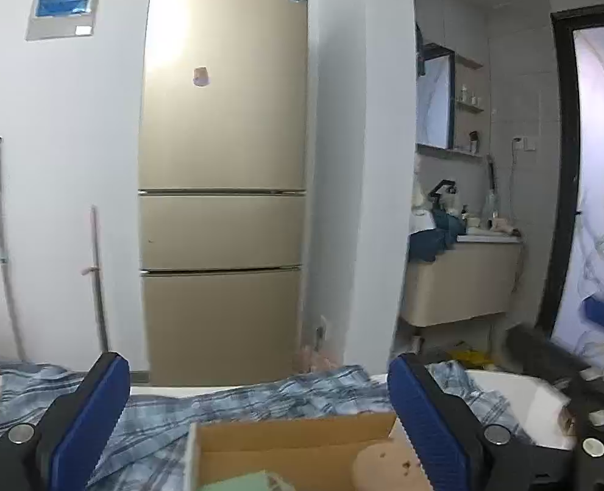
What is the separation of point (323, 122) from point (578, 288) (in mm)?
1615

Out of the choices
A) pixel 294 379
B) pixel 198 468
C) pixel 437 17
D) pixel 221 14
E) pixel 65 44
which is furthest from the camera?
pixel 437 17

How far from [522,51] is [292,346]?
2155mm

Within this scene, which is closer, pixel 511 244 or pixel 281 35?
pixel 281 35

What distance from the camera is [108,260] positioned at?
148.9 cm

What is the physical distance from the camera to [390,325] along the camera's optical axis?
1.565 meters

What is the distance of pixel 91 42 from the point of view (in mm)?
1269

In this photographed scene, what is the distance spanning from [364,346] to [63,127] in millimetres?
1601

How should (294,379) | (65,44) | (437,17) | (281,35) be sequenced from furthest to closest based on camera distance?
(437,17)
(65,44)
(281,35)
(294,379)

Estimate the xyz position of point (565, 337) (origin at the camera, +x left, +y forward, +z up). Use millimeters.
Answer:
(-1502, 1682, -496)

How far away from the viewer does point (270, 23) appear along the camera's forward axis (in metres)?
1.061

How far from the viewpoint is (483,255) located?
1.644 meters

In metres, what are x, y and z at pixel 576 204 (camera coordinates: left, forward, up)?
(-1.501, 1.620, 0.226)

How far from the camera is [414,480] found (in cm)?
26.7

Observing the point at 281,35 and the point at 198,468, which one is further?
the point at 281,35

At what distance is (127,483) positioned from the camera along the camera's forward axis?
284 mm

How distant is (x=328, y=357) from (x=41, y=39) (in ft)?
6.428

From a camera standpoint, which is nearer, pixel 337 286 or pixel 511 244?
pixel 337 286

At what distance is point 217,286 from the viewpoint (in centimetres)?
117.4

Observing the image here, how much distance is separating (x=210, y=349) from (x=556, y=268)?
184.0cm

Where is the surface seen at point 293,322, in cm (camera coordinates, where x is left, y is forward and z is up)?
(2.8, 129.4, -26.8)

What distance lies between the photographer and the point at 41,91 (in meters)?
1.234

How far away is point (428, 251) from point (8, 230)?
1.843 metres
